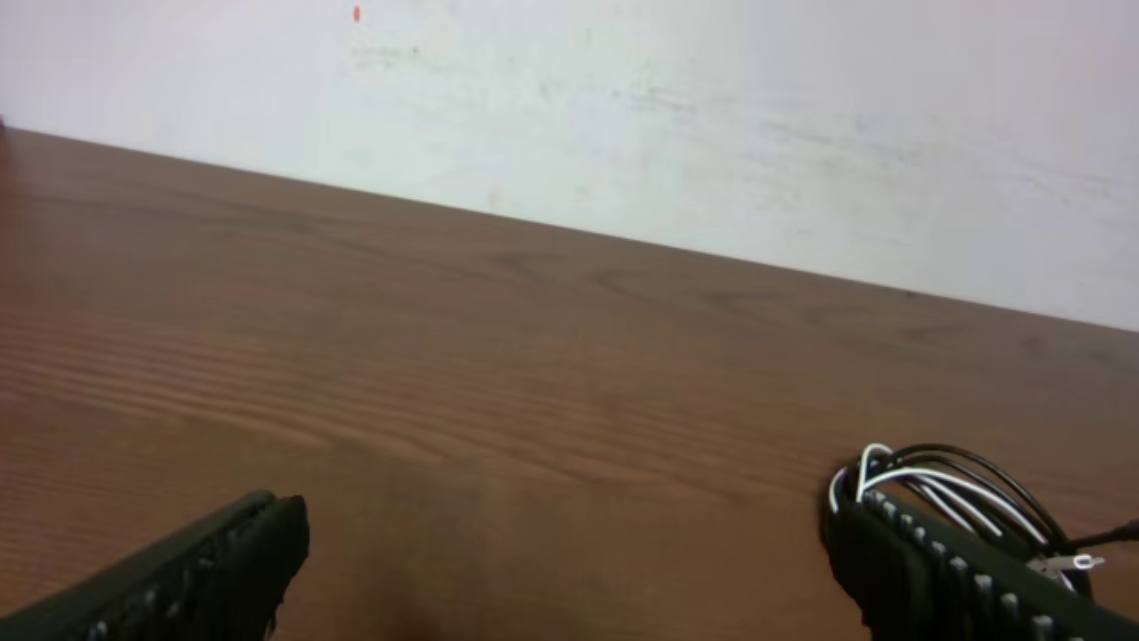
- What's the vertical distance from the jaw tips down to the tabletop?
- 16.6 centimeters
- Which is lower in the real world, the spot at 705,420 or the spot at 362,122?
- The spot at 705,420
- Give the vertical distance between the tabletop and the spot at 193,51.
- 10.8 centimeters
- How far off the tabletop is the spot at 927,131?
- 16.7 centimeters
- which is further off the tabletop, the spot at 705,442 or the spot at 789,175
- The spot at 789,175
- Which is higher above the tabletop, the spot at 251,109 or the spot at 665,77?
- The spot at 665,77
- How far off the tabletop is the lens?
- 24.4 centimeters
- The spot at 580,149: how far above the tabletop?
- 8.5 centimeters
